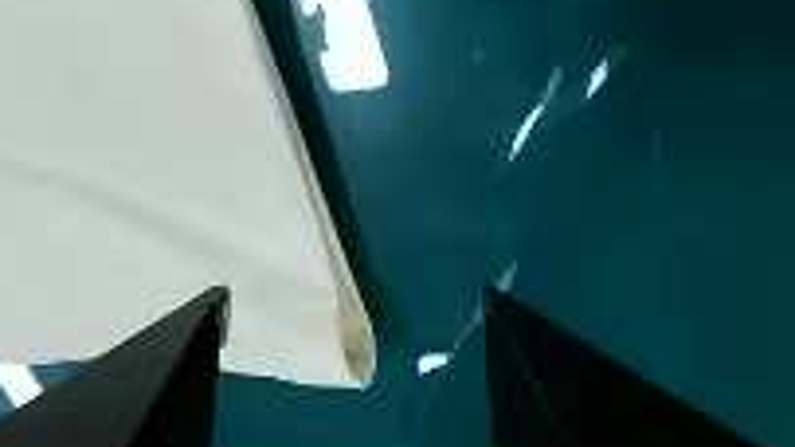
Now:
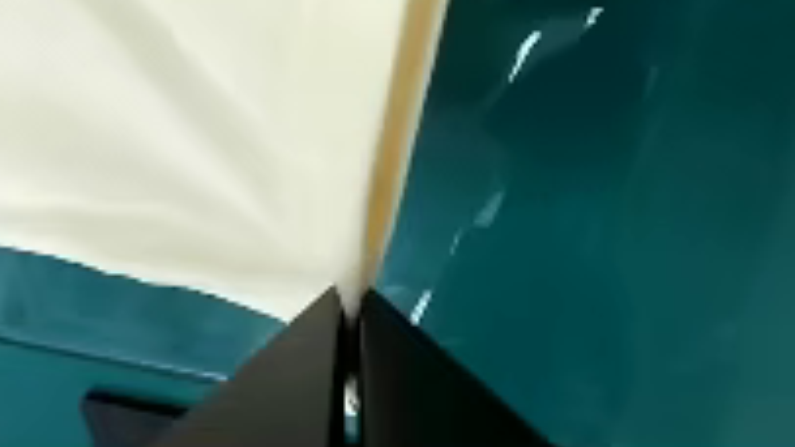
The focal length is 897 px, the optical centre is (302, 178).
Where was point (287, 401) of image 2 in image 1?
on the gripper
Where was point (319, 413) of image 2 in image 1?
on the gripper
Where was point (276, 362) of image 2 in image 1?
on the gripper
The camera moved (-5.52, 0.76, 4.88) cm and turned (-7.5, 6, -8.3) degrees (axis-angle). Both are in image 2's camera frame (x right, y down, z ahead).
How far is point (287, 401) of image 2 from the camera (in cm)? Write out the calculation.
Same point in image 1: it moves with the camera, so can't triangulate
Depth by eye ≈ 11.7 cm
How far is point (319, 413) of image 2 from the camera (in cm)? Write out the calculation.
Same point in image 1: it moves with the camera, so can't triangulate
Depth by eye ≈ 11.9 cm
